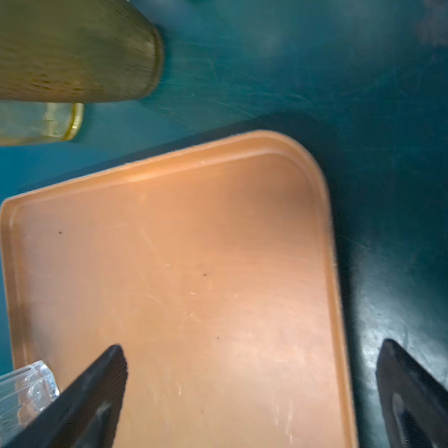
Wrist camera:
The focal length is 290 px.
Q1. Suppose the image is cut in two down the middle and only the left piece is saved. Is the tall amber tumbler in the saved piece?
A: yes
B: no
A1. A

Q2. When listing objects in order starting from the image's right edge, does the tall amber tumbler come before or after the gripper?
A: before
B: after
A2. B

